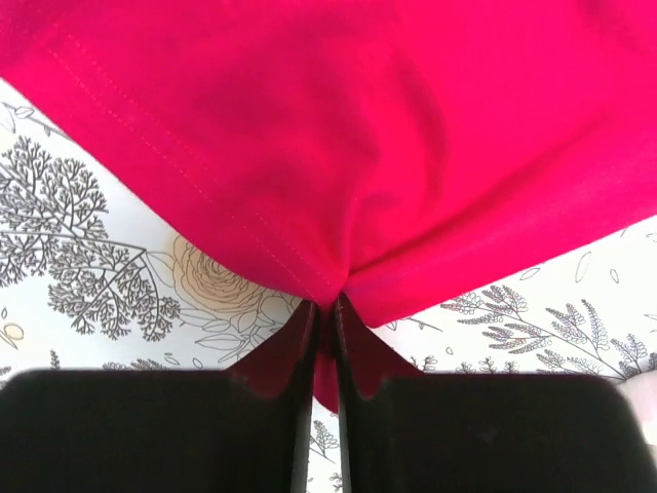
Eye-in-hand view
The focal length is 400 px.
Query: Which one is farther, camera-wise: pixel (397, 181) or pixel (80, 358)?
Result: Of pixel (397, 181) and pixel (80, 358), the more distant from the viewpoint is pixel (80, 358).
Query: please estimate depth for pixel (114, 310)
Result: The depth at pixel (114, 310) is 152 mm.
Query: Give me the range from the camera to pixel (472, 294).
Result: The camera sees pixel (472, 294) at a depth of 151 mm.
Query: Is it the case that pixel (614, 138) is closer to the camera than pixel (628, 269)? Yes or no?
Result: yes
